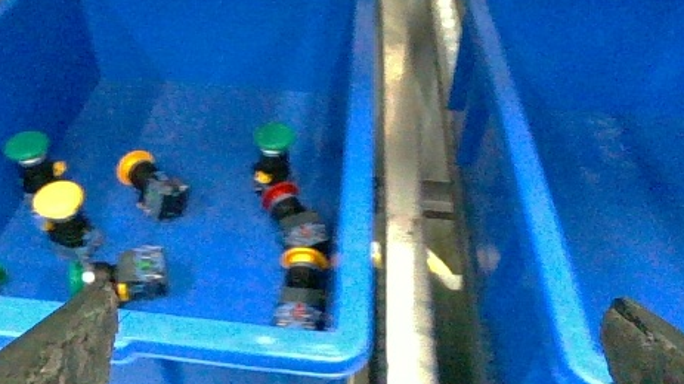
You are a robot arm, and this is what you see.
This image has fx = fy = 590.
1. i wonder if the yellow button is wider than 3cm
yes
